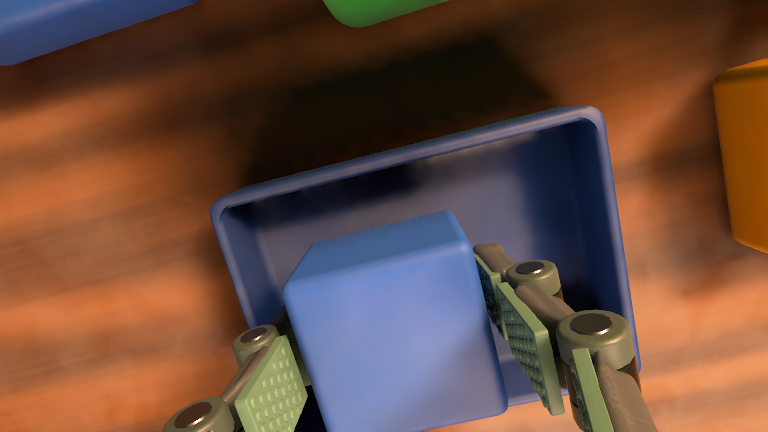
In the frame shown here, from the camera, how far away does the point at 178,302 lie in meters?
0.228

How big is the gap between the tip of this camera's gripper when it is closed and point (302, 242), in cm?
6.9

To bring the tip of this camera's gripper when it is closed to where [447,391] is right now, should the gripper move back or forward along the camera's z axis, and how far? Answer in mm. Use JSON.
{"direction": "back", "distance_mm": 27}

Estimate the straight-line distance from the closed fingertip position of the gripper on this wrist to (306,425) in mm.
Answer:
88

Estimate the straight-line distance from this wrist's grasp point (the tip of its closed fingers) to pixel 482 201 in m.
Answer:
0.071

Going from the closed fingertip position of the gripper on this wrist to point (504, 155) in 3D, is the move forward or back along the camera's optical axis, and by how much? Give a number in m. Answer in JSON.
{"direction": "forward", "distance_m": 0.035}

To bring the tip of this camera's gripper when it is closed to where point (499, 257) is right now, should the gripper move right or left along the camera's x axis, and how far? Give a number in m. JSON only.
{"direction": "right", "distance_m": 0.036}

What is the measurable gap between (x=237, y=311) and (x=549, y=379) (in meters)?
0.165

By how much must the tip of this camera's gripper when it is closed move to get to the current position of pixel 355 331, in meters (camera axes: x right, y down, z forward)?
(-0.014, -0.002, -0.031)

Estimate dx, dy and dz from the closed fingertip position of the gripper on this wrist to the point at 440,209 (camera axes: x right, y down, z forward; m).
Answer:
(0.021, -0.040, 0.042)

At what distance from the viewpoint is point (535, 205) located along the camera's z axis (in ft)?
0.675

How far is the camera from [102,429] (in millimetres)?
246

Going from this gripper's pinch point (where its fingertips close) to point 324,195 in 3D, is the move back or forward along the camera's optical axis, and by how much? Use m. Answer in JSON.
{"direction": "forward", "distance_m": 0.042}

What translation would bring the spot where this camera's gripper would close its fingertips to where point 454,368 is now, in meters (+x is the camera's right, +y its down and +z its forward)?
(0.016, 0.010, -0.029)

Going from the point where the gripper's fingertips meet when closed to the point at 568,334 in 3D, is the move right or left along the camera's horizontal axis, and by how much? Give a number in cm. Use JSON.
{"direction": "right", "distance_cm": 3.7}

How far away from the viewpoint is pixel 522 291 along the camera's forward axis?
0.129 m

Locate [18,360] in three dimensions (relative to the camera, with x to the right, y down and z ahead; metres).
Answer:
(-0.195, 0.077, 0.239)

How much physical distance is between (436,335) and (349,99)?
0.117 metres

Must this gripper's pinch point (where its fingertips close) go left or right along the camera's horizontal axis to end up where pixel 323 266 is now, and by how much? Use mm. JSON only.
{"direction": "left", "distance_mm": 25}

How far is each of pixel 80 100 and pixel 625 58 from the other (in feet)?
0.812
